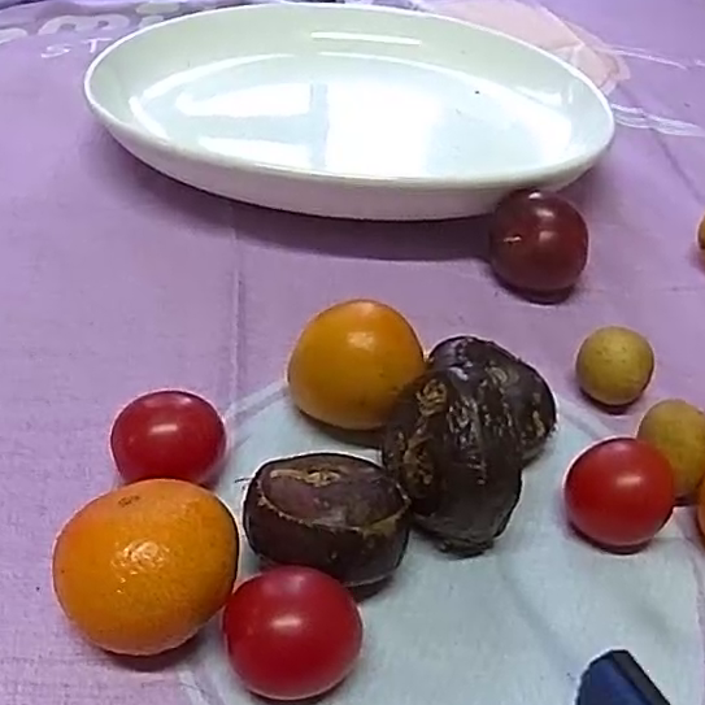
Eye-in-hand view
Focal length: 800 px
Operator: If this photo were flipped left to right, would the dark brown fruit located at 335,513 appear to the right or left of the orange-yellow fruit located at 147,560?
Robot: Left.
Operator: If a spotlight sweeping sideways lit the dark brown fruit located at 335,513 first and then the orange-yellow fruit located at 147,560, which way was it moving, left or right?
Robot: Left.
